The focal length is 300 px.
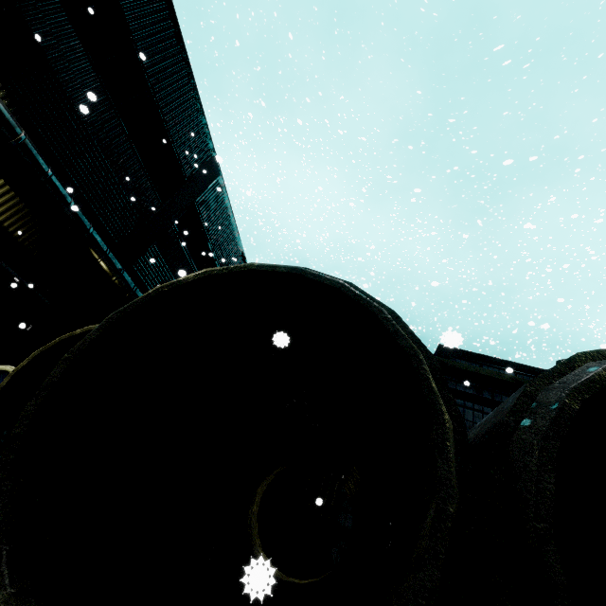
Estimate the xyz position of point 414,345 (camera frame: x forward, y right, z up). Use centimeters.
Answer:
(146, 53, -20)

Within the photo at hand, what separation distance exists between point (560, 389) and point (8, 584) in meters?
2.22

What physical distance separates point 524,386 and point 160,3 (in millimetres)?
15572

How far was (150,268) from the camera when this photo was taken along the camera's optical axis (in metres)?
12.9

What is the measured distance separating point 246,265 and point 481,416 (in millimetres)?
8861

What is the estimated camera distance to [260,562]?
1081mm

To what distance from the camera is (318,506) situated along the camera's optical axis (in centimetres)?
710

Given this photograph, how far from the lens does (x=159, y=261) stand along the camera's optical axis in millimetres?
13383

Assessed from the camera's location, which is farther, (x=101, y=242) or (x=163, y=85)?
(x=163, y=85)

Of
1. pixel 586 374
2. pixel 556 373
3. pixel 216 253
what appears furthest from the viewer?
pixel 216 253

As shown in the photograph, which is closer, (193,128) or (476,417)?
(476,417)

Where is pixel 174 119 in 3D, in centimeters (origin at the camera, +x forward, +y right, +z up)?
(1242, -526, 751)

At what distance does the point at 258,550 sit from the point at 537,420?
5.47 meters

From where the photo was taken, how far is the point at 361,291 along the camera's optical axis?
72.3 inches

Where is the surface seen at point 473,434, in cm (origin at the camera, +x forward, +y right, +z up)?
(175, 99, -76)

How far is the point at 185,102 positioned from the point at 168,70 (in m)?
1.26

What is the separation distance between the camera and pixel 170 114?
480 inches

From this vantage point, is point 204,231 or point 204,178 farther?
point 204,231

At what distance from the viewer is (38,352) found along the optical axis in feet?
11.4

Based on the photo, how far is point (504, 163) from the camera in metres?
4.14

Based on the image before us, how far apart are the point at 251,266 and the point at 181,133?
1396 centimetres

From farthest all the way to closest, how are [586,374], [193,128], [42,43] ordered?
1. [193,128]
2. [42,43]
3. [586,374]

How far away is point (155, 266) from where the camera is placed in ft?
43.4
